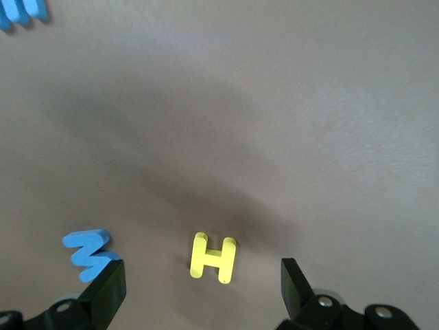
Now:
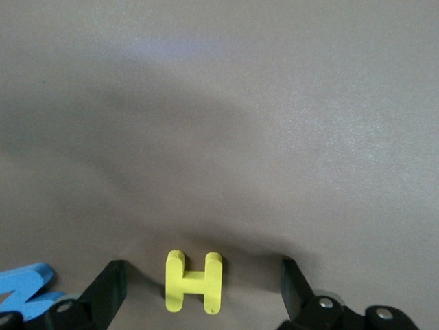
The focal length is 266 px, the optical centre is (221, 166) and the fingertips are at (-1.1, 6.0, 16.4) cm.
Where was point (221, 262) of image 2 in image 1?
[235, 245]
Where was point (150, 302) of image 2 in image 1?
[178, 267]
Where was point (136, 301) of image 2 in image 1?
[167, 266]
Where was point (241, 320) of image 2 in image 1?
[246, 291]
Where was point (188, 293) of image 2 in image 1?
[208, 266]
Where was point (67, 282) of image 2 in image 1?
[119, 246]
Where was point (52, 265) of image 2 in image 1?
[109, 231]
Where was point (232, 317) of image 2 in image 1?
[239, 288]
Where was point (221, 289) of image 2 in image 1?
[233, 266]
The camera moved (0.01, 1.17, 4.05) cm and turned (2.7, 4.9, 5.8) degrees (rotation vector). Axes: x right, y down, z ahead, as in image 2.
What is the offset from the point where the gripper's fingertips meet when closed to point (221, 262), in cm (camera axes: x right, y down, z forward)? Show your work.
Same point in image 1: (235, 245)
Lens distortion: small
Corrected for the turn = (235, 245) rotated by (-2.7, -4.9, -5.8) degrees = (221, 258)
Shift in y = 258 - 262 = -4 px, too small to triangulate
Depth by eye ≈ 13.6 cm
Right of the camera = (x - centre x) × depth / focal length = (221 - 221) × 13.6 / 266 = 0.0 cm
Down from the camera = (y - centre y) × depth / focal length = (262 - 166) × 13.6 / 266 = 4.9 cm
Offset = (right, down, depth) - fingertips = (0.0, 4.9, 13.6) - (-1.1, 6.0, 16.4) = (1.1, -1.1, -2.8) cm
Would the fingertips close on that exact spot? maybe
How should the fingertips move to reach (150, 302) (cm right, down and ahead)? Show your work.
Same point in image 1: (178, 267)
Lens distortion: small
Corrected for the turn = (178, 267) rotated by (-2.7, -4.9, -5.8) degrees = (165, 289)
Shift in x = 165 - 150 = 15 px
Pixels from centre = 165 - 221 = -56 px
Depth = (focal length × move right - pixels from centre × move ahead) / shift = (266 × 0.01 - (-56) × 4.05) / 15 = (2.66 - (-226.8)) / 15 = 229.46 / 15 = 15.3 cm
Right of the camera = (x - centre x) × depth / focal length = (150 - 221) × 15.3 / 266 = -4.1 cm
Down from the camera = (y - centre y) × depth / focal length = (302 - 166) × 15.3 / 266 = 7.8 cm
Offset = (right, down, depth) - fingertips = (-4.1, 7.8, 15.3) - (-1.1, 6.0, 16.4) = (-3.0, 1.8, -1.1) cm
Would the fingertips close on that exact spot? maybe
